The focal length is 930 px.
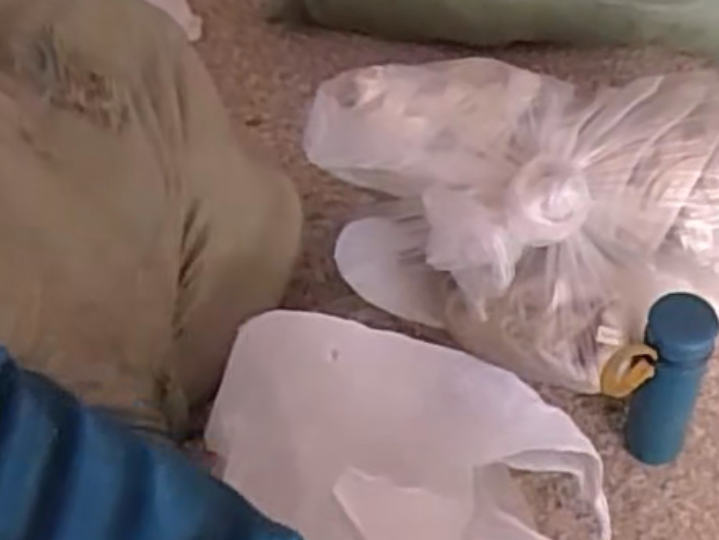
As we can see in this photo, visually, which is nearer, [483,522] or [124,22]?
[483,522]

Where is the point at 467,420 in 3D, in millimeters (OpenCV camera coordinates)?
(96, 129, 826)

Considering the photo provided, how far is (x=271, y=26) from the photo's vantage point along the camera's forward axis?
149.8 centimetres

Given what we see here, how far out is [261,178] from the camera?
954mm

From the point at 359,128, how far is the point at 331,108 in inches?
1.45

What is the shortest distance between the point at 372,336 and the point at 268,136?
605mm

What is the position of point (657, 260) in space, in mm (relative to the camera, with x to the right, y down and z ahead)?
(297, -7, 900)

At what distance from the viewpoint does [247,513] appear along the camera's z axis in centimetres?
35.9

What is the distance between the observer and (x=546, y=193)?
33.19 inches

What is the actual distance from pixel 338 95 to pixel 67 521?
68.1 cm

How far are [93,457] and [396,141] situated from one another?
2.056ft

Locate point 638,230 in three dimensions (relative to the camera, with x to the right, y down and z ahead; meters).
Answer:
(0.273, -0.036, 0.887)

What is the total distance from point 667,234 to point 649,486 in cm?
25.9

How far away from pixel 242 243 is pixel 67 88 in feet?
0.658

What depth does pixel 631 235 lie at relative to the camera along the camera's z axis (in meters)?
0.892

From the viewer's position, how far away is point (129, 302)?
801mm

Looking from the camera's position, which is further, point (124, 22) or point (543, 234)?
point (124, 22)

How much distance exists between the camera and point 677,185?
2.833 ft

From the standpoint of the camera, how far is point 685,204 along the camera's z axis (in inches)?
34.05

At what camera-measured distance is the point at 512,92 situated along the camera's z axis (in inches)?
37.04
